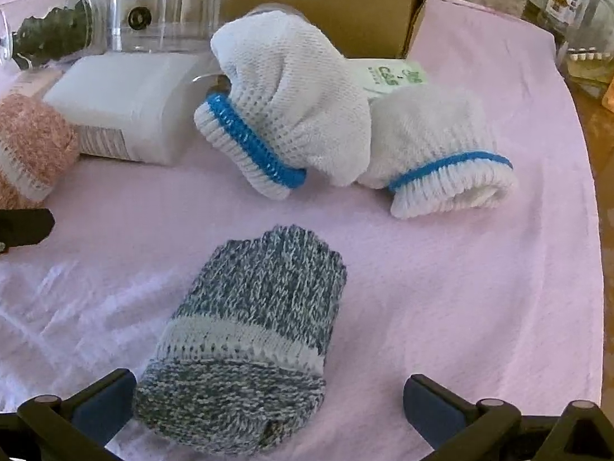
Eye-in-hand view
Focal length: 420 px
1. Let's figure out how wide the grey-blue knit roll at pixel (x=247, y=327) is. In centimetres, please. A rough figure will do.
The grey-blue knit roll at pixel (x=247, y=327): about 5 centimetres.
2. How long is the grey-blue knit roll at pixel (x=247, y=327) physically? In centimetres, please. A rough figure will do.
I'd say 8 centimetres.
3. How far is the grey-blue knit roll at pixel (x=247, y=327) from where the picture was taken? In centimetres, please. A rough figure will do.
About 12 centimetres from the camera.
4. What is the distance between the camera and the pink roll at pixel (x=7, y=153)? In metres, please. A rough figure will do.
Roughly 0.16 metres.
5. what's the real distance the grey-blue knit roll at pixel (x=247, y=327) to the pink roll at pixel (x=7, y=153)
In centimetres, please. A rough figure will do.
The distance is about 15 centimetres.
